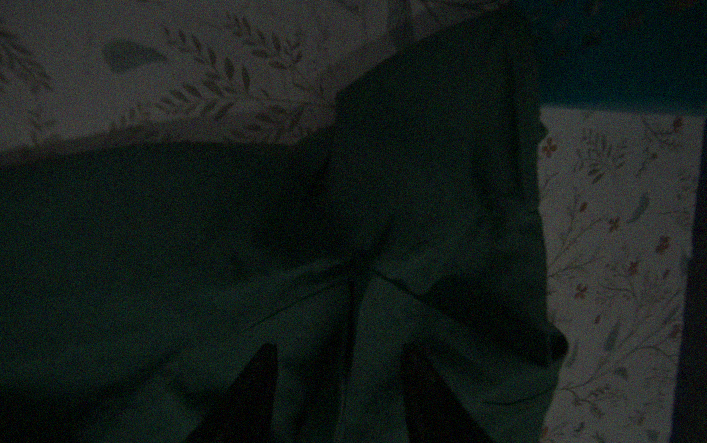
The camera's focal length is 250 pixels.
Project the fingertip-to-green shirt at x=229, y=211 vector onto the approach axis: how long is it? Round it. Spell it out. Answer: Four centimetres.
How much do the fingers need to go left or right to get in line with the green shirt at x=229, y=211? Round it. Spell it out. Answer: Five centimetres to the left.
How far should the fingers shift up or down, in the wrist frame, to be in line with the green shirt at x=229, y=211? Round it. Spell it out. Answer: Four centimetres up.
